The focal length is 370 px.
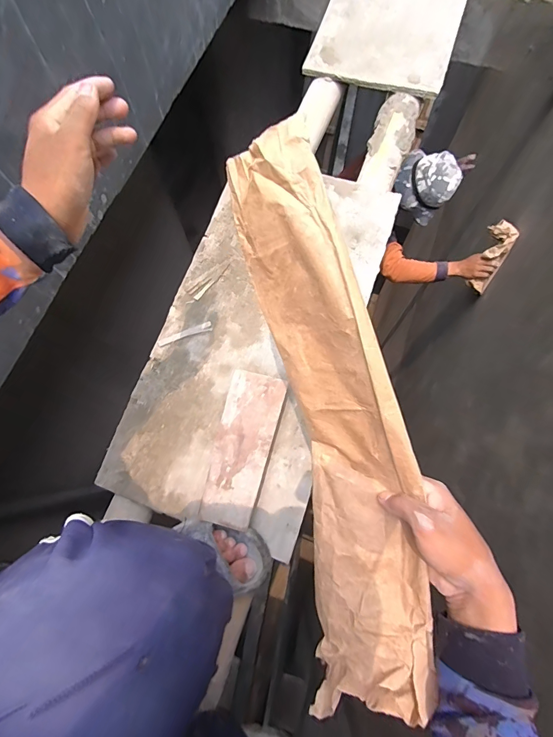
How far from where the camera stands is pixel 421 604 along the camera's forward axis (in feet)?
1.096

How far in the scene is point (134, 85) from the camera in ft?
2.632

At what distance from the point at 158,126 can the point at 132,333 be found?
522 mm

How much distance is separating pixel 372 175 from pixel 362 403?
25.19 inches

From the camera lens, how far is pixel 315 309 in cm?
32.4

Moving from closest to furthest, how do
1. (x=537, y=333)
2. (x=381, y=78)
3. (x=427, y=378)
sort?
1. (x=381, y=78)
2. (x=537, y=333)
3. (x=427, y=378)

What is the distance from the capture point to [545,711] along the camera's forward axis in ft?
1.793

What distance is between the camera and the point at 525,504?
0.743m

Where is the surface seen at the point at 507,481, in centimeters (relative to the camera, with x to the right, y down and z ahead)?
(52.2, 25.6, 83.9)

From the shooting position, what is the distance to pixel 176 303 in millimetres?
682

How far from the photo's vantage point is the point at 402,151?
0.790 meters

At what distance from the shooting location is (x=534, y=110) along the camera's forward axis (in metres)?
1.525

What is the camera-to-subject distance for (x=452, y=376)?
149.4 cm

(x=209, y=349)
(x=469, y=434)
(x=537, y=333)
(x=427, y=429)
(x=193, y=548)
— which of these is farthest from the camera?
(x=427, y=429)

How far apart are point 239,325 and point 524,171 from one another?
4.816ft

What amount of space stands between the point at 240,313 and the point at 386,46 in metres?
0.716

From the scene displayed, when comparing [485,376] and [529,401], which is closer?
[529,401]

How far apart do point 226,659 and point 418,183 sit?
1501 mm

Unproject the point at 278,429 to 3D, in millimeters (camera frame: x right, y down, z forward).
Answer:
(4, 100, 606)

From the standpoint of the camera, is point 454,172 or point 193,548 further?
point 454,172

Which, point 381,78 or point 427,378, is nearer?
point 381,78

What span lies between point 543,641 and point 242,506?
20.89 inches

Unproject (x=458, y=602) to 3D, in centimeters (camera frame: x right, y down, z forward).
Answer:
(15.0, 19.3, 30.6)
